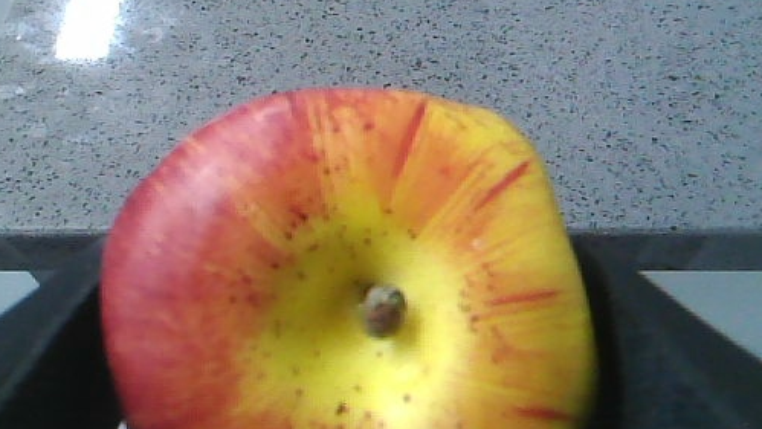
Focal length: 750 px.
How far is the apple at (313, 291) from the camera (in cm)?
9.0
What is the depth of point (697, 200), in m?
0.33
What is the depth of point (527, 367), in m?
0.09
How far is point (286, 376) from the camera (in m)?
0.09
